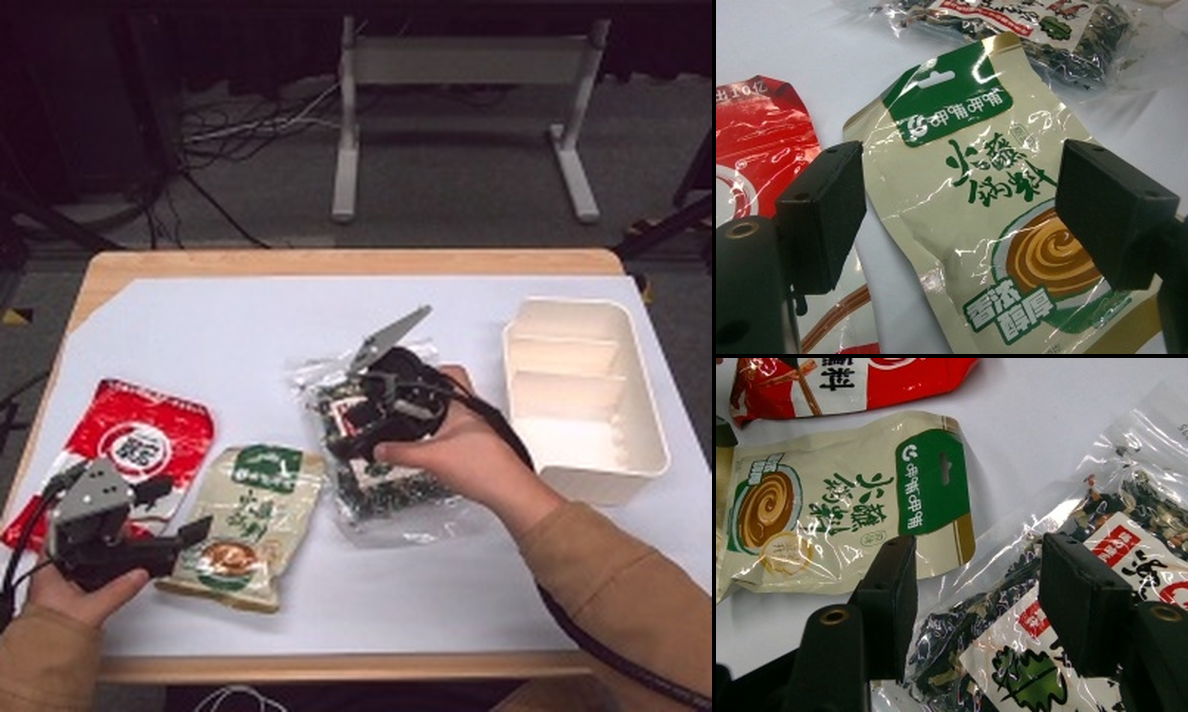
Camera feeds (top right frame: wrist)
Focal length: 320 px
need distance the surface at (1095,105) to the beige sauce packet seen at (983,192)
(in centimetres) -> Approximately 11.9 centimetres
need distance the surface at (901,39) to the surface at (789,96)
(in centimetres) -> Approximately 10.9 centimetres
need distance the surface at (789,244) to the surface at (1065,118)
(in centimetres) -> Approximately 17.1 centimetres
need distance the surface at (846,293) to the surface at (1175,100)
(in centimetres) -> Approximately 25.8 centimetres
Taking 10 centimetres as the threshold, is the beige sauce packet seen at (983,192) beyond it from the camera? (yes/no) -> Yes
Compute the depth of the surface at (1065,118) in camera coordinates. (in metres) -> Approximately 0.197 metres
